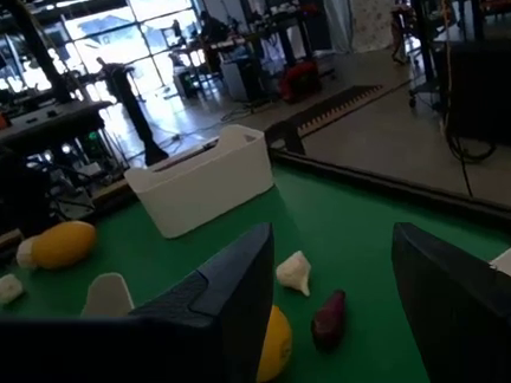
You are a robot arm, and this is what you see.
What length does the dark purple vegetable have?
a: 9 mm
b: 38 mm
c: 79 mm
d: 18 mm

b

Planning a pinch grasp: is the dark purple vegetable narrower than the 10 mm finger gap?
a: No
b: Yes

a

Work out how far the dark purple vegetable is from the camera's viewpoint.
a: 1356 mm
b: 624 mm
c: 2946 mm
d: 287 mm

d

